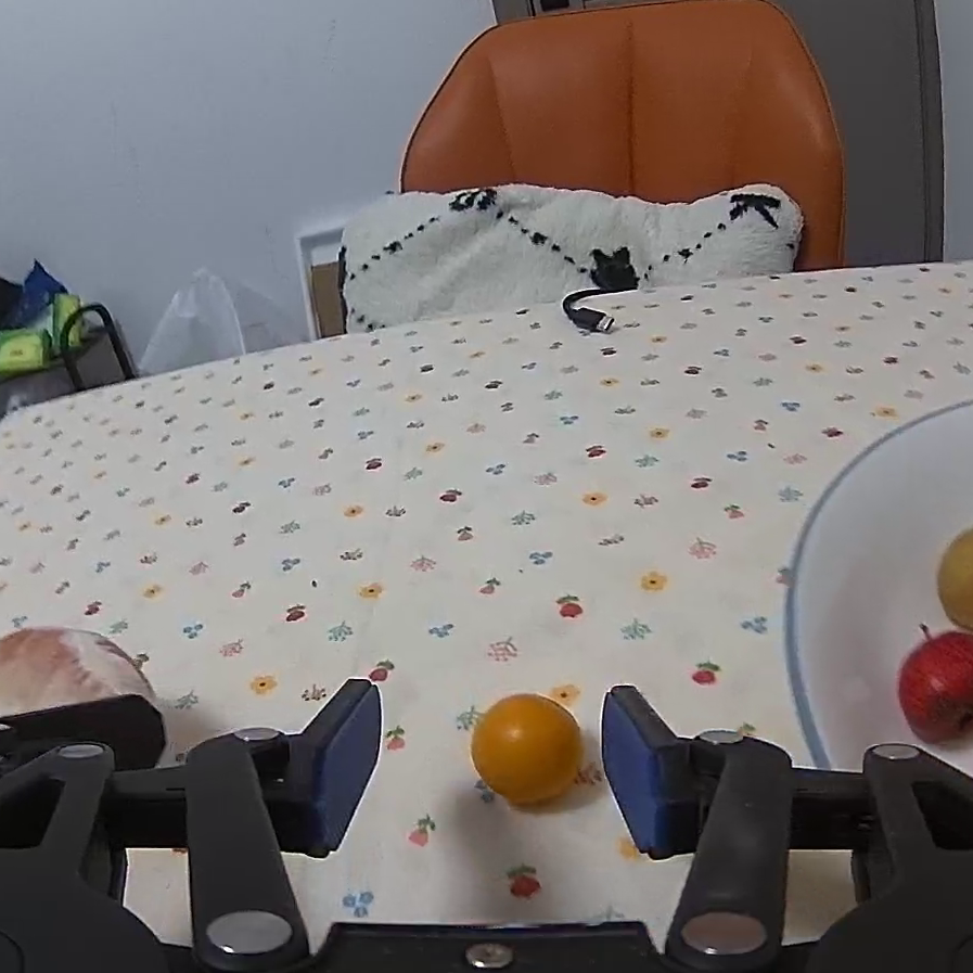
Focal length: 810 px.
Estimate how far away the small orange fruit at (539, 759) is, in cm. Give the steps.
Real span ≈ 2.7 cm
Edges: (488, 708), (570, 791)
Span in pixels = √((570 − 488)² + (791 − 708)²) = 117 px
Distance from the camera = focal length × real span ÷ span in pixels = 810 × 2.7 ÷ 117 = 18.7 cm
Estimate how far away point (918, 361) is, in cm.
31.2
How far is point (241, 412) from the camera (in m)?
0.40
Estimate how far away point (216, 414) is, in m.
0.40
